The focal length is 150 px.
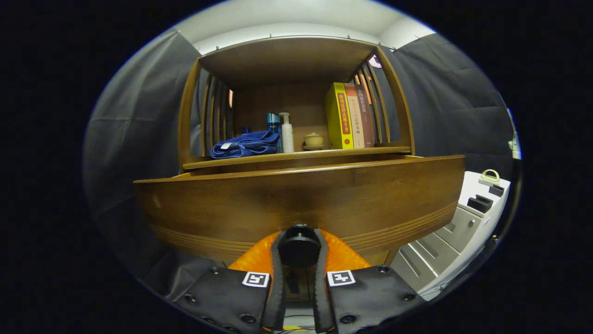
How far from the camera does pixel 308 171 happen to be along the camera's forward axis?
0.14 metres

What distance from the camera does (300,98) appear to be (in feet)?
2.08

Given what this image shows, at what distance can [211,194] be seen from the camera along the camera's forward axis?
0.455ft

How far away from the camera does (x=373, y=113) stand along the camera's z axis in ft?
1.50

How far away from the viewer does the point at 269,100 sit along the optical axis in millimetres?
633

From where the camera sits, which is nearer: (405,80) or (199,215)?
(199,215)

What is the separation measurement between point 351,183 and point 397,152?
0.823 feet

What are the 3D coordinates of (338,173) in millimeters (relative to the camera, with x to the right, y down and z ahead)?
(35, 5, 138)

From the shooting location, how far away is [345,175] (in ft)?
0.45

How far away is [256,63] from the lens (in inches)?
15.80

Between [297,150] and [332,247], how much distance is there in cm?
57.6

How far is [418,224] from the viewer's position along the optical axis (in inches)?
5.95

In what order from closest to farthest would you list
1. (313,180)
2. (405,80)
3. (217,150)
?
(313,180)
(217,150)
(405,80)

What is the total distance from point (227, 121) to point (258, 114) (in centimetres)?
15.4

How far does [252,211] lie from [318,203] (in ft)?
0.22

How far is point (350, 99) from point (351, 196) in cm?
48.0

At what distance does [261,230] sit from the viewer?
146 millimetres

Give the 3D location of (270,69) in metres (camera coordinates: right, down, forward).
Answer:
(-0.124, -0.462, 0.464)

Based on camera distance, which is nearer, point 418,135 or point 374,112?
point 374,112

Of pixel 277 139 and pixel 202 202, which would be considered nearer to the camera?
pixel 202 202

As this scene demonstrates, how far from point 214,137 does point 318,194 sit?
484 mm

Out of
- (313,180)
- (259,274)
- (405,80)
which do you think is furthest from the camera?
(405,80)

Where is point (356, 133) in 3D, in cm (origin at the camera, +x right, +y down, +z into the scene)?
(19.3, -14.2, 48.5)
